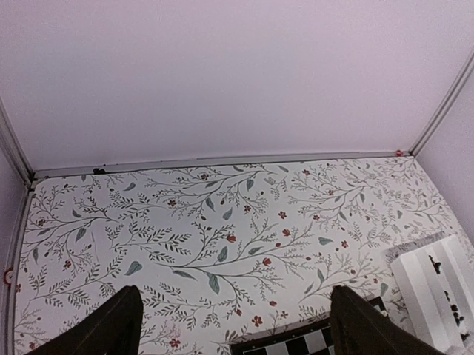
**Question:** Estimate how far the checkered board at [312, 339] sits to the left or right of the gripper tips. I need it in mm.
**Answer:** 116 right

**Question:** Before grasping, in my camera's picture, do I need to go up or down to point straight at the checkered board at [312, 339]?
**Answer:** down

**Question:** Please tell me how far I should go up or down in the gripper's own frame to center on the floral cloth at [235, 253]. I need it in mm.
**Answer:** 211 down

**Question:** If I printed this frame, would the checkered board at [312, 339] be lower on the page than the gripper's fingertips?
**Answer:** yes

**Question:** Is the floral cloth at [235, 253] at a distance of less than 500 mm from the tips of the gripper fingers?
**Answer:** yes

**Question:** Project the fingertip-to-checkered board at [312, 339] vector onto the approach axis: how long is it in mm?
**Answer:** 113

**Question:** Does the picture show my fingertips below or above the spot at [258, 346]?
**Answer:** above

